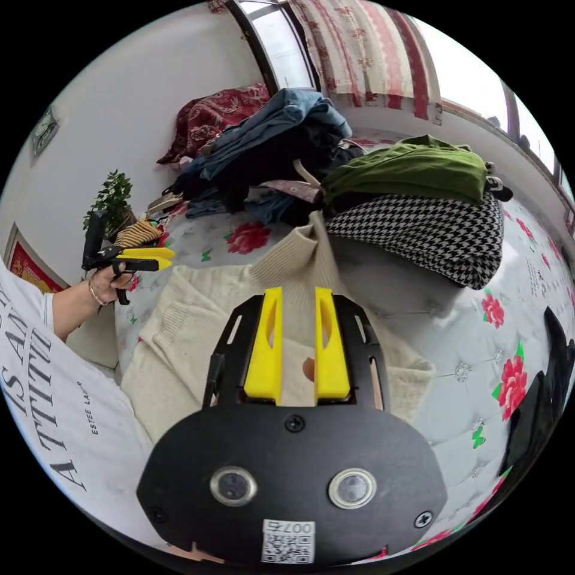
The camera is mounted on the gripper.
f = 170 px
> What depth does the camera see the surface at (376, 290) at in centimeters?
28.7
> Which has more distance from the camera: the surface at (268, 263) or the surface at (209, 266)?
surface at (209, 266)
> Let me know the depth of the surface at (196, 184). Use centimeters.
53.1
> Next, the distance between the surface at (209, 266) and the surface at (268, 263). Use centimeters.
21.3
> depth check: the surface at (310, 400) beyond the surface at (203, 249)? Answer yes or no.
no
